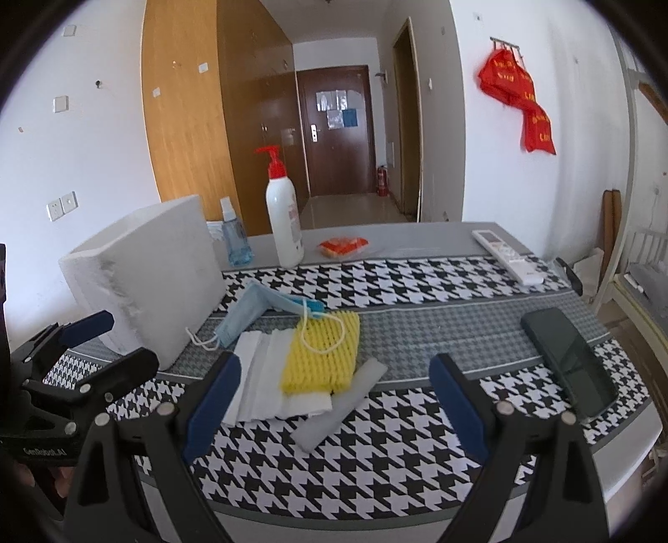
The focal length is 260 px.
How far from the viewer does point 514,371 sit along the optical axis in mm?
204

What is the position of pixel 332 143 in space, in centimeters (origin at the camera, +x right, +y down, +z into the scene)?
(-3.4, -206.9, 335.0)

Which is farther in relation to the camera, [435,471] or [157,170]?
[157,170]

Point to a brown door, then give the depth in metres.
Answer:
(334, 130), 3.241 metres

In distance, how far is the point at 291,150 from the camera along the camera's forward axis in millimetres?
2724

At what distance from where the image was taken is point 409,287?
1.136 feet

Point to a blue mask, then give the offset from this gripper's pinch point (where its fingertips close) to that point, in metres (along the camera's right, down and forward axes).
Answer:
(251, 311), offset (-0.105, -0.002, 0.177)

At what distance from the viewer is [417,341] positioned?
0.263 meters

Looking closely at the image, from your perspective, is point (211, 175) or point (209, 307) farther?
point (211, 175)

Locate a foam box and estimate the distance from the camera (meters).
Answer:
[155,272], 0.230 meters

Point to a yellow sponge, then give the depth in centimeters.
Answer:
(322, 357), 23.1 centimeters

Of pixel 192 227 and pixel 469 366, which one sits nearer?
pixel 469 366

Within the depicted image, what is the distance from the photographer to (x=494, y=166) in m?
1.078

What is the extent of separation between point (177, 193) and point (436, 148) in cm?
173.5

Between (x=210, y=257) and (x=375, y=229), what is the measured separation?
0.340m

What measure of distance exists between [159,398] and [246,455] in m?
0.130

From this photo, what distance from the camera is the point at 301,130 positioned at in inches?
127.55

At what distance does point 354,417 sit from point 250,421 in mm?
93

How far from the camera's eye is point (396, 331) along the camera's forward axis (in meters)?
0.279

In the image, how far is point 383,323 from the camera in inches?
11.51

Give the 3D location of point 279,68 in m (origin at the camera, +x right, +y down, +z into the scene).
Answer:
(-0.601, -2.362, 2.006)

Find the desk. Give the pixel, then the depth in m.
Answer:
(376, 464), 0.158 m
